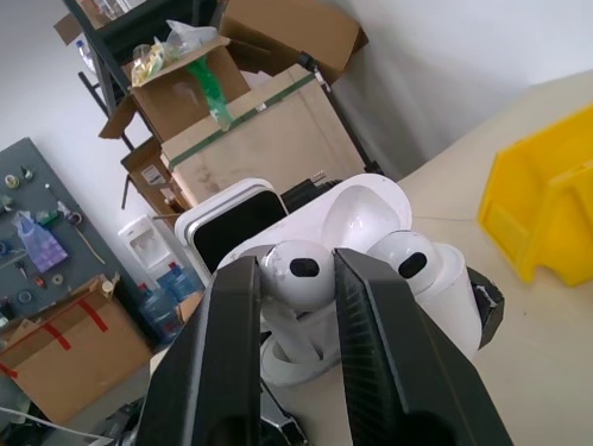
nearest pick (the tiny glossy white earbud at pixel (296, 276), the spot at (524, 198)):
The tiny glossy white earbud at pixel (296, 276).
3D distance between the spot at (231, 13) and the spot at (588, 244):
86.1 cm.
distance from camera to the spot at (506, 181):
42.6 cm.
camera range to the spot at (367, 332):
7.1 cm.
